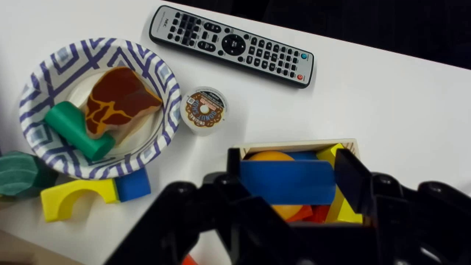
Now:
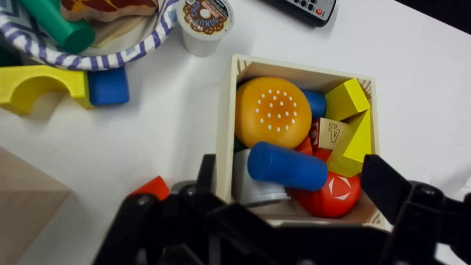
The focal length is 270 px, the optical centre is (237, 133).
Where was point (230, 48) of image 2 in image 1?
[228, 122]
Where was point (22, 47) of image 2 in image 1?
[61, 169]
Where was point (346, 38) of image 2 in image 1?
[327, 92]
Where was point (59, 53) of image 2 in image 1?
[91, 169]
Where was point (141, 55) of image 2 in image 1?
[156, 154]
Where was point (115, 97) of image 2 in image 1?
[139, 192]
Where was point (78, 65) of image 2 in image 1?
[107, 176]
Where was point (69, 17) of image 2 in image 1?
[94, 137]
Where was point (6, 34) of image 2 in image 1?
[47, 162]
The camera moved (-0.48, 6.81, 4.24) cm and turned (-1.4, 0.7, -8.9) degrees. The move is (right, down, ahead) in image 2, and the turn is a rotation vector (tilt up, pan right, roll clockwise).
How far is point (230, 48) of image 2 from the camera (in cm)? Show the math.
In image 1: (228, 122)
Lens distortion: small
Corrected for the turn = (228, 122) rotated by (1.4, -0.7, 8.9) degrees = (227, 114)
Disparity in y = 114 - 48 = 66 px
Pixels from centre = 114 - 133 = -19 px
Depth = (focal length * move down - pixels from centre * move ahead) / disparity = (270 * 6.81 - (-19) * 4.24) / 66 = (1838.7 - (-80.56)) / 66 = 1919.26 / 66 = 29.1 cm
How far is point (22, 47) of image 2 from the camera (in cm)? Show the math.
In image 1: (61, 169)
Lens distortion: small
Corrected for the turn = (61, 169) rotated by (1.4, -0.7, 8.9) degrees = (54, 135)
Disparity in y = 135 - 47 = 88 px
Pixels from centre = 135 - 133 = 2 px
Depth = (focal length * move down - pixels from centre * move ahead) / disparity = (270 * 6.81 - 2 * 4.24) / 88 = (1838.7 - 8.48) / 88 = 1830.22 / 88 = 20.8 cm
